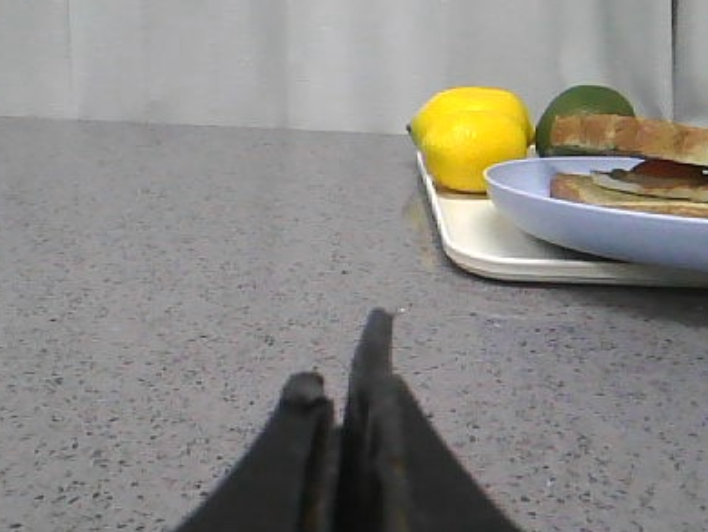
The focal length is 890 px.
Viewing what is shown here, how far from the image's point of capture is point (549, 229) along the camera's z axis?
441 mm

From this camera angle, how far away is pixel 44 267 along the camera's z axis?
45.4 centimetres

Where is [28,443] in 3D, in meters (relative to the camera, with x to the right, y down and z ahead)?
(-0.110, 0.060, 0.305)

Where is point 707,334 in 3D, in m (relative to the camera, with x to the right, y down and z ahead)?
(0.161, 0.031, 0.408)

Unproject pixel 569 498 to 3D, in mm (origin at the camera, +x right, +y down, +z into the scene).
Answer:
(68, 74, 286)

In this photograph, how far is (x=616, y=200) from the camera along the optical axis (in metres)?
0.472

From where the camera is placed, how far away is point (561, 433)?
324 mm

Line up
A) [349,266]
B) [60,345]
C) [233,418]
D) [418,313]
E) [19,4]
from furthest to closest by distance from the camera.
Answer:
[19,4] > [349,266] > [418,313] > [60,345] > [233,418]

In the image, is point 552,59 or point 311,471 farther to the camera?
point 552,59

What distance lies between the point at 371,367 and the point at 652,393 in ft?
0.861

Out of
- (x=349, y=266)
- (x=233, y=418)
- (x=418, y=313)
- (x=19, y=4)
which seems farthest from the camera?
(x=19, y=4)

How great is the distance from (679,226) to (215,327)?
21.0 centimetres

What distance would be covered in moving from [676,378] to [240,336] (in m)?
0.182

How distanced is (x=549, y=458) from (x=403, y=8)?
524 mm

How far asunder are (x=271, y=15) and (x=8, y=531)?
564mm

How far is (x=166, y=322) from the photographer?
39.8 cm

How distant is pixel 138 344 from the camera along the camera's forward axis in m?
0.378

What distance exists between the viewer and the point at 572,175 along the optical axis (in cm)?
55.9

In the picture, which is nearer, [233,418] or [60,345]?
[233,418]

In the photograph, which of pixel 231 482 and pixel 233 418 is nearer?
pixel 231 482

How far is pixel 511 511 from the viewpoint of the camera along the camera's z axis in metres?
0.279

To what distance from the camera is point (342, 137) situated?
762mm

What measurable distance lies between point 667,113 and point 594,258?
36.4cm
